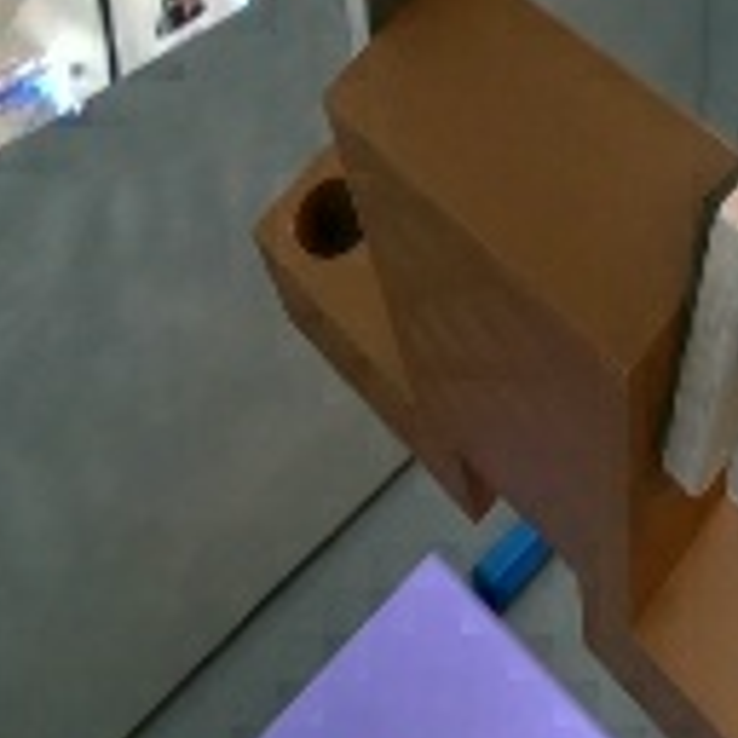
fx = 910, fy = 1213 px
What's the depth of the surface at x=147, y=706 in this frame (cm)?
Roughly 45.3 cm

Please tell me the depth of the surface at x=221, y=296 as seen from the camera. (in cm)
Roughly 48.3 cm

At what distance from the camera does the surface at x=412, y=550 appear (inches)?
Roughly 19.7 in

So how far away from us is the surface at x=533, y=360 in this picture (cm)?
Roughly 14.1 cm

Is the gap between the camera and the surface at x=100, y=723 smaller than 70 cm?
Yes

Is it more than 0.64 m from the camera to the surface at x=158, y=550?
No

